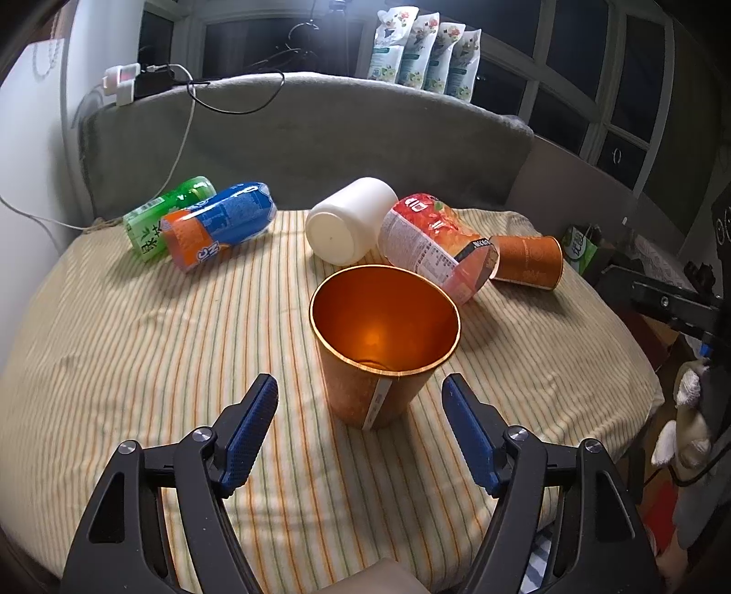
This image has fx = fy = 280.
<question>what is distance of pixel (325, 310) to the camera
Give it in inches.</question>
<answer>Close to 5.8 in.</answer>
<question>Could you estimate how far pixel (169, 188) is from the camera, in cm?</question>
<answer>It's roughly 34.8 cm from the lens.</answer>
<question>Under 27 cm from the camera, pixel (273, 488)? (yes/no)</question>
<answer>Yes.</answer>
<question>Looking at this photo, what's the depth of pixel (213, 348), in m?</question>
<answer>It's 0.201 m away.</answer>
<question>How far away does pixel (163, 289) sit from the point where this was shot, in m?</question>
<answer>0.235 m, roughly.</answer>
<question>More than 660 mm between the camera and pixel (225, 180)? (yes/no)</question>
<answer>No.</answer>
